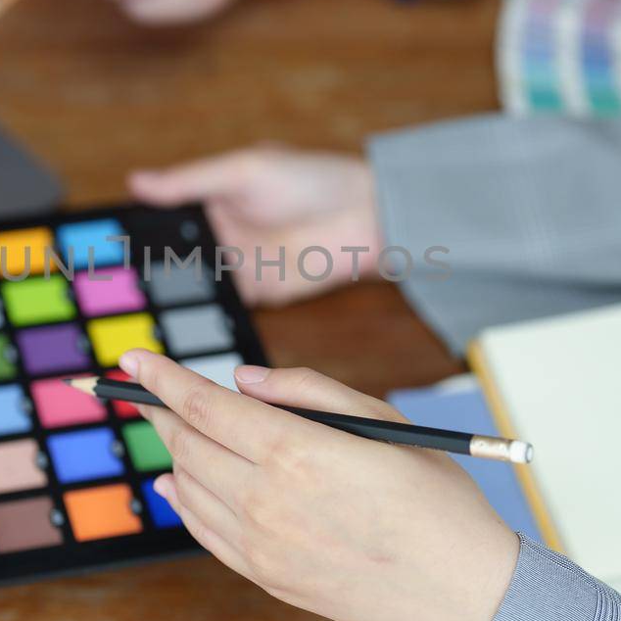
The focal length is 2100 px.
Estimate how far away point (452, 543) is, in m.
0.759
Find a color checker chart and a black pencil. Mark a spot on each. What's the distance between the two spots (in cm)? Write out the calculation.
Color checker chart: pixel (44, 339), depth ≈ 93.3 cm
Black pencil: pixel (347, 423), depth ≈ 76.5 cm
Offset across the image ≈ 12.7 cm
Depth offset = 93.3 - 76.5 = 16.8 cm
Distance = √(offset across the image² + depth offset²) = √(12.7² + 16.8²) = 21.1 cm
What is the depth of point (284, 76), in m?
1.132
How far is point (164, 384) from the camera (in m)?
0.776
